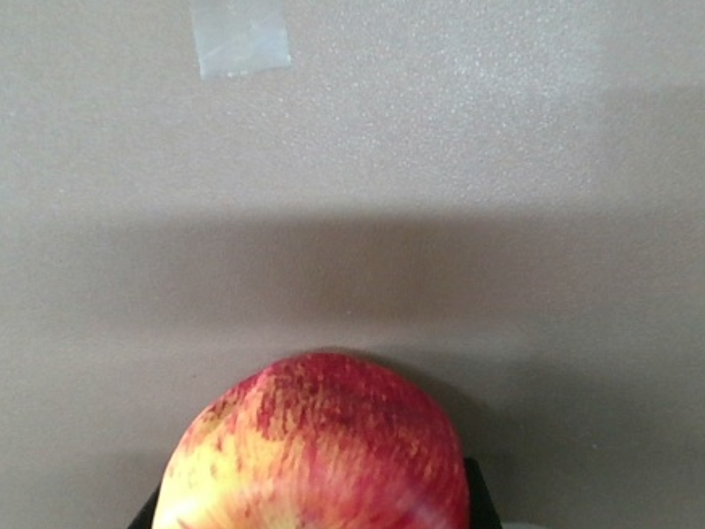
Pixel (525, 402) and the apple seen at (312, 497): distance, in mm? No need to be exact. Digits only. 77
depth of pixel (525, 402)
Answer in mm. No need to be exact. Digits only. 167
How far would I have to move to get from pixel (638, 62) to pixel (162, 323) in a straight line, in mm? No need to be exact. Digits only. 139
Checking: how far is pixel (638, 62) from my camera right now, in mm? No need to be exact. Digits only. 151
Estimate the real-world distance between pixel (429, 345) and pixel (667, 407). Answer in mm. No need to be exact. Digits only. 65
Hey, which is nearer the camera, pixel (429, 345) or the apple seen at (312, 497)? apple seen at (312, 497)
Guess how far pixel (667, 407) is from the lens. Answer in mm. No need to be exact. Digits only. 165
